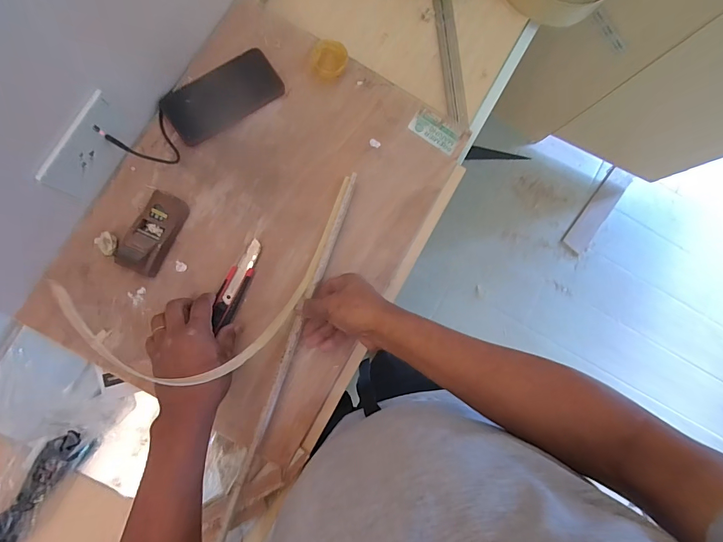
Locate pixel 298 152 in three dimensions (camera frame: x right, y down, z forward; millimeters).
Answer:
(-89, -167, 532)

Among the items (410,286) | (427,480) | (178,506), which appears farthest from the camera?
(410,286)

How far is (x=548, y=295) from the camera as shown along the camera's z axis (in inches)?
55.03

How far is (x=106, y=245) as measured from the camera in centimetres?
47.8

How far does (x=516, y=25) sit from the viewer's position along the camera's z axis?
0.621 m

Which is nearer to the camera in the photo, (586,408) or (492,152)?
(586,408)

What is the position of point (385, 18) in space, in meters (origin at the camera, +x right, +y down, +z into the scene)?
(0.037, -0.400, 0.598)

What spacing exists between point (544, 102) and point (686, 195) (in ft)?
2.312

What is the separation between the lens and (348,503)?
0.909ft

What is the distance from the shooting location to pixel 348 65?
54.7cm

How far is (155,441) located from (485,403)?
1.054 feet

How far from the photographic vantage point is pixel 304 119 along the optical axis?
535mm

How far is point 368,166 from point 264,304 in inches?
9.58

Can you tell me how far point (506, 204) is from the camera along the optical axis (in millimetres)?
1404

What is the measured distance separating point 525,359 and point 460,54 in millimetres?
498

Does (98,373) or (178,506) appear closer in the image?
(178,506)

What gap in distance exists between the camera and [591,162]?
143.5 cm

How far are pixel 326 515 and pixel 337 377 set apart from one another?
23.7 cm

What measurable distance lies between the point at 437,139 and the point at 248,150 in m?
0.271

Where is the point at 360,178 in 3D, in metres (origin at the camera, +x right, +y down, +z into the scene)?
(-0.002, -0.133, 0.542)

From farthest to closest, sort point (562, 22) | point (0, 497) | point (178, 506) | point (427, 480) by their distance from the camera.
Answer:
point (562, 22)
point (0, 497)
point (178, 506)
point (427, 480)

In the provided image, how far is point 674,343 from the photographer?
1401mm
